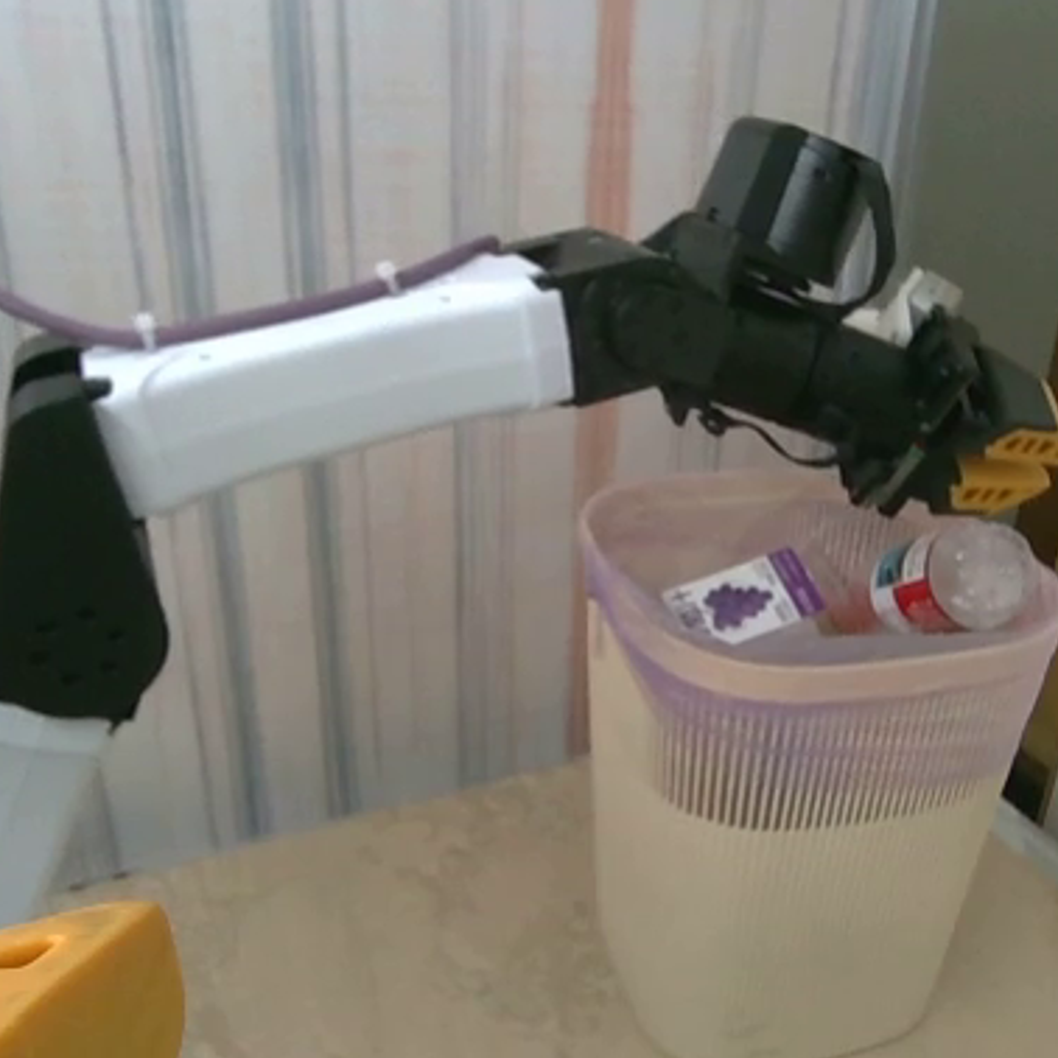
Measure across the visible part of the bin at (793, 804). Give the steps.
Actual span ≈ 23.6 cm
Edges: (594, 779), (1011, 760)
Span in the image = √((1011 − 594)² + (779 − 760)²) = 417 px
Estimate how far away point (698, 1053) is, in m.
0.656
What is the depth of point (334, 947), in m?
0.739
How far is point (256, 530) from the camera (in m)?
0.805
